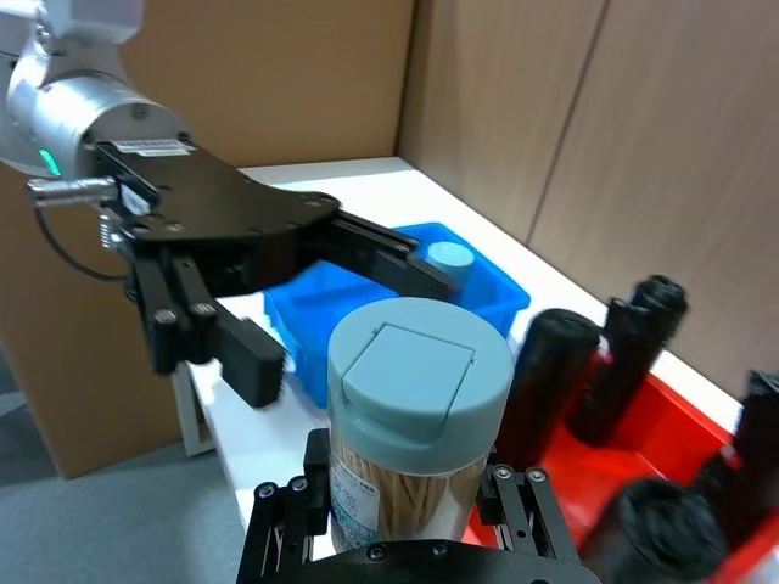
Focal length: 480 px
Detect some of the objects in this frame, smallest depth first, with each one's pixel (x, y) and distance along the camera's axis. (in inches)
1. black bottle: [653, 531]; 7.5 in
2. black bottle: [559, 346]; 11.2 in
3. black bottle: [740, 483]; 12.3 in
4. black bottle: [635, 331]; 14.1 in
5. red plastic bin: [661, 434]; 15.7 in
6. blue plastic bin: [306, 310]; 20.8 in

